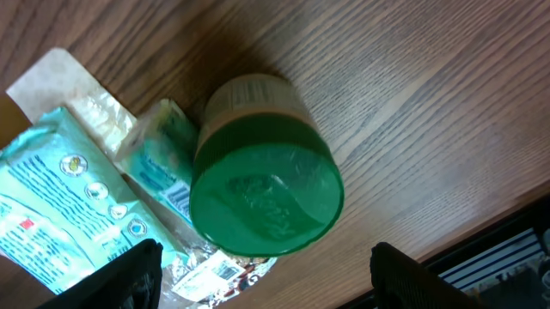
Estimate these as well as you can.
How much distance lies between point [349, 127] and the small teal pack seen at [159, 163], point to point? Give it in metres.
about 0.130 metres
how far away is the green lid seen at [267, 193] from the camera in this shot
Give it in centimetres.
about 11.4 centimetres
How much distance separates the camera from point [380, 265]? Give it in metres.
about 0.092 metres
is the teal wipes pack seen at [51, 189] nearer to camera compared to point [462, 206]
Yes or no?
yes
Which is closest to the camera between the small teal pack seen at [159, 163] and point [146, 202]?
the small teal pack seen at [159, 163]
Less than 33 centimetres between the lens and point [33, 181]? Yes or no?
yes
